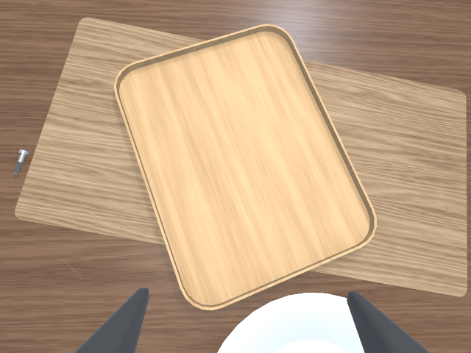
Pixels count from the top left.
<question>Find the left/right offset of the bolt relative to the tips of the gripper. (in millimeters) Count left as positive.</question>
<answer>208</answer>
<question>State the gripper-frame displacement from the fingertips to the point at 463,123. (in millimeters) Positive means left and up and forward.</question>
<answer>-250, 17, 224</answer>
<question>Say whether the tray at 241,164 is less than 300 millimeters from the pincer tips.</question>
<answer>Yes</answer>
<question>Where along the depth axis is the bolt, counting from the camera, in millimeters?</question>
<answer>273</answer>
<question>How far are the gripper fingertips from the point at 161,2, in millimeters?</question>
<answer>335</answer>
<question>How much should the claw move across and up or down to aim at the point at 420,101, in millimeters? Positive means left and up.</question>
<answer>-204, 39</answer>
